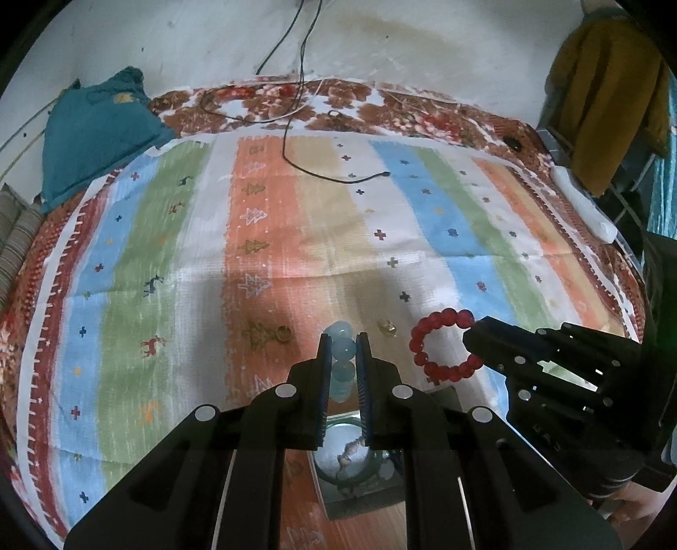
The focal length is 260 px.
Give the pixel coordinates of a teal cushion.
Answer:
(97, 131)

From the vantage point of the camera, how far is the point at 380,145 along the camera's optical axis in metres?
0.587

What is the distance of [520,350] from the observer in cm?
12.3

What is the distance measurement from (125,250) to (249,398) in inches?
12.02

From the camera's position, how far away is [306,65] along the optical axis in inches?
26.24

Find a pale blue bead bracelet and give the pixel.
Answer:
(342, 352)

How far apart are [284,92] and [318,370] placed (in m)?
0.867

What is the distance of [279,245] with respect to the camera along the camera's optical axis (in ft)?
1.162

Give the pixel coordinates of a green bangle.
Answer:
[347, 465]

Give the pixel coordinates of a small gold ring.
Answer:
(283, 334)

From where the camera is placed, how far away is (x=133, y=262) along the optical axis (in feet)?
0.953

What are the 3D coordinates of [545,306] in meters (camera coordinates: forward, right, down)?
(0.379, 0.380, 0.052)

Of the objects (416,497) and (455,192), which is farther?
(455,192)

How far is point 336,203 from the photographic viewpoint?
1.398 ft

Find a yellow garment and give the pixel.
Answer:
[609,92]

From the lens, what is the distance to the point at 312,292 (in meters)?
0.322

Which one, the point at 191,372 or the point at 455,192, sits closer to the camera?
the point at 191,372

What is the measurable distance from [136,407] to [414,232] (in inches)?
18.32

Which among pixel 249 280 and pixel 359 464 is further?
pixel 249 280

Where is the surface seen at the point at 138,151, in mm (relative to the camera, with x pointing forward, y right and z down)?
(427, -497, -310)

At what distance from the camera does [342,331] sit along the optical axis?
0.122 metres

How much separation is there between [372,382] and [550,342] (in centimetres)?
13.4

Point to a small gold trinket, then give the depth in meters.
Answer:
(387,327), 0.312 meters
